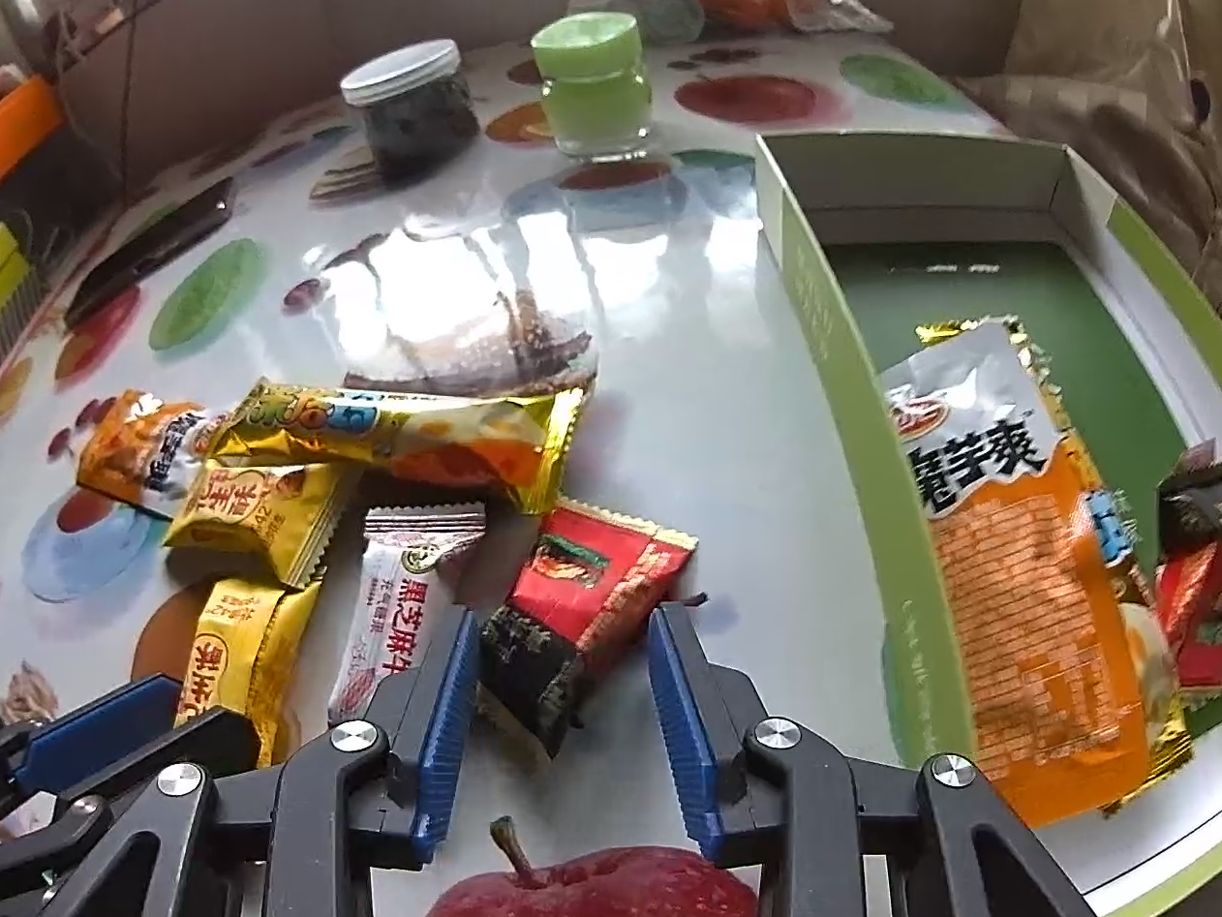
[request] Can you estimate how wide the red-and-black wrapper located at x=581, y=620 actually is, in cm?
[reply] 3.0 centimetres.
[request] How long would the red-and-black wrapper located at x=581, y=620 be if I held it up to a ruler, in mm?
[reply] 53 millimetres.
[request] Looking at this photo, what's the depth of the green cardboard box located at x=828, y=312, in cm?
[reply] 13.9 centimetres.
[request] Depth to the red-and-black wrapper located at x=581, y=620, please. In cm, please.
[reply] 12.4 centimetres.
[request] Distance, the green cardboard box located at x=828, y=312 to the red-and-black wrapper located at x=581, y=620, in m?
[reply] 0.098 metres.
